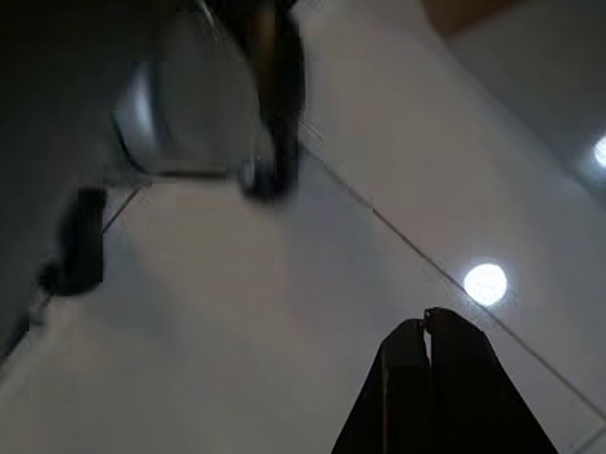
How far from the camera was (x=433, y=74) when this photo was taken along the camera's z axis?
575 mm

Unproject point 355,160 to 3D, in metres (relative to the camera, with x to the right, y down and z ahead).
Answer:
(0.051, -0.065, 0.605)

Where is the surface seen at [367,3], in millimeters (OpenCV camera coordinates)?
(60, -206, 570)

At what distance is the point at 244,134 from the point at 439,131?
0.27 meters

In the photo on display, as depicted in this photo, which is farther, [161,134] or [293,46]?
[293,46]

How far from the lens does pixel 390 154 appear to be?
0.60 meters

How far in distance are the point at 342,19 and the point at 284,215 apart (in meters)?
0.20

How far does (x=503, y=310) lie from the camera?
616mm

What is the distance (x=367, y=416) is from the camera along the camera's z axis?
0.253 ft

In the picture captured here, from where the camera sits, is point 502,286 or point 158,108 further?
point 502,286

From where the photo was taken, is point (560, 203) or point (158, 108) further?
point (560, 203)

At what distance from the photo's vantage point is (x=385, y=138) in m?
0.59

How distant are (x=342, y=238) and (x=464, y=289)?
13.3 centimetres

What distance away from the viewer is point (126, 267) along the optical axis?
0.67 meters

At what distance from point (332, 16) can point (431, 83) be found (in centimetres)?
11.2

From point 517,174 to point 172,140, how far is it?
0.41 metres

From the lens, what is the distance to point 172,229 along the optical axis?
65.0 cm

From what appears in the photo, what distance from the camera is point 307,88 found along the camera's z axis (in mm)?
595

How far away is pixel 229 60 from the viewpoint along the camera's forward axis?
13.41 inches

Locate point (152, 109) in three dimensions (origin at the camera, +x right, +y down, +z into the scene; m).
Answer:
(-0.059, -0.046, 0.253)

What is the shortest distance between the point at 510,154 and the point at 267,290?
10.99 inches
